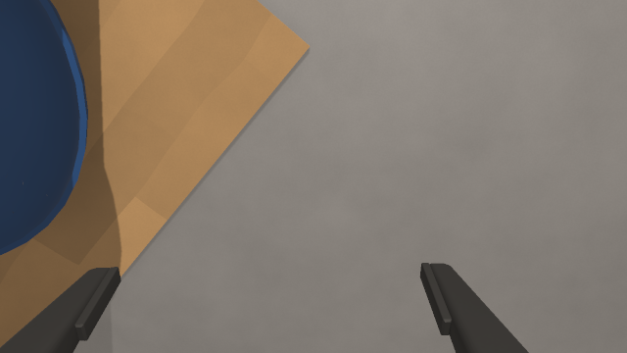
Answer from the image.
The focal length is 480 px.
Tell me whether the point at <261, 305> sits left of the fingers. Yes.
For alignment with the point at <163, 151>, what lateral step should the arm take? Left: 7.0cm.
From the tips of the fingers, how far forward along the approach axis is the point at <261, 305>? About 14.2cm.
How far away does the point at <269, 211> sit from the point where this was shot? About 28.3cm.
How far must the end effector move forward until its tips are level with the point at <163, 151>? About 14.4cm.
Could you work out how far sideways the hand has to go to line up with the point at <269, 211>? Left: 1.2cm.
